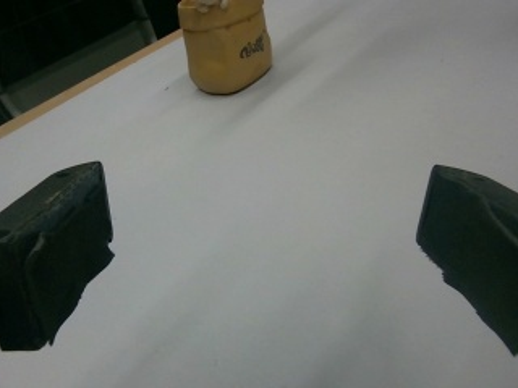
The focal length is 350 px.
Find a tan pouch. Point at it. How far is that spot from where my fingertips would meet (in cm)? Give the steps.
Where the fingertips would meet: pixel (270, 200), depth ≈ 11.2 cm
Tan pouch: pixel (224, 33), depth ≈ 29.5 cm
Forward = object depth - fingertip depth = 29.5 - 11.2 = 18.3 cm
Right of the fingertips ≈ -2.3 cm
Down from the fingertips ≈ -13.8 cm
Straight-line distance = √(forward² + right² + down²) = √(18.3² + (-2.3)² + (-13.8)²) = 23.0 cm
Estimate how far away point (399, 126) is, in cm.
24.0
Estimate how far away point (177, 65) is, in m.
0.42
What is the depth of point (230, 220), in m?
0.21
